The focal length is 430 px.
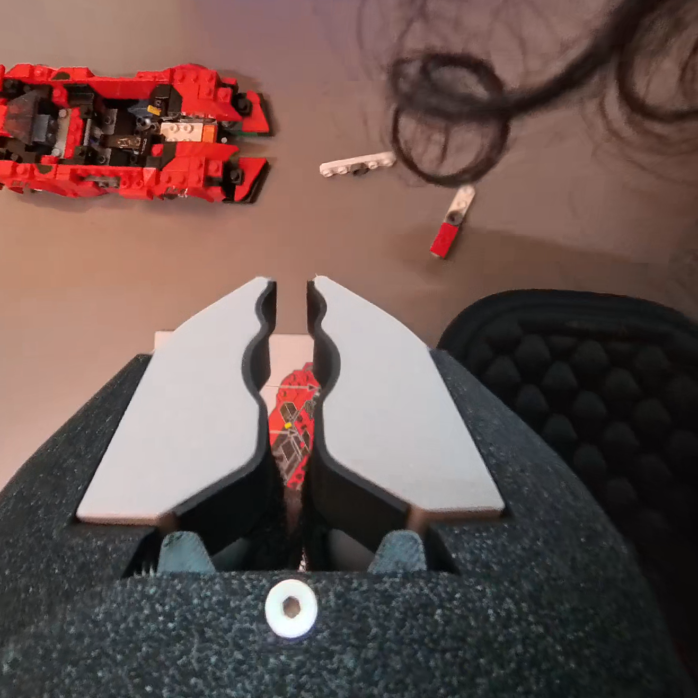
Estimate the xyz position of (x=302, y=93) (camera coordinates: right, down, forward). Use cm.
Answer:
(-2.7, -14.5, 22.8)

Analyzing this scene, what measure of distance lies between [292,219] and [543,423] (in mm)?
154

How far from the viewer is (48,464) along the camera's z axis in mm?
68

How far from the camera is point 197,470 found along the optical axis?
0.070 m

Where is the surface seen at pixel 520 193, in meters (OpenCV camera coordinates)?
(0.084, -0.080, 0.224)

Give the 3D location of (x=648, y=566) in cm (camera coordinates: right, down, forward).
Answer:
(11.6, 8.5, 19.7)

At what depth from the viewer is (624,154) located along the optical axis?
0.224 m

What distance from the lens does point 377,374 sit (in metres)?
0.092

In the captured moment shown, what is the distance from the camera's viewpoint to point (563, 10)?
0.748ft

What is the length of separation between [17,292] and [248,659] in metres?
0.263

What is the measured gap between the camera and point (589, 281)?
22.2 cm

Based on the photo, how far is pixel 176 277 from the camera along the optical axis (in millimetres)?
224

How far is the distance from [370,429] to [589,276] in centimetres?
18.7

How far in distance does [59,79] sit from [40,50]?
0.207ft

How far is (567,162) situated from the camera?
22.4 cm

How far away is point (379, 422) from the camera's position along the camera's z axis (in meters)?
0.081
